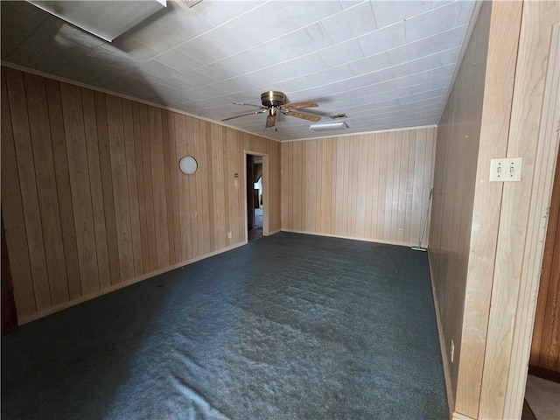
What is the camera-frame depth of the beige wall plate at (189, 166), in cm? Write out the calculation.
Opposite edges: (178, 165), (198, 165)
Actual size parallel to the image plane ~ 29.8 cm
Size in pixels = 198 - 178 = 20 px
Focal length ~ 230 px
Depth = focal length * actual size / size in pixels = 230 * 29.8 / 20 = 342.7 cm
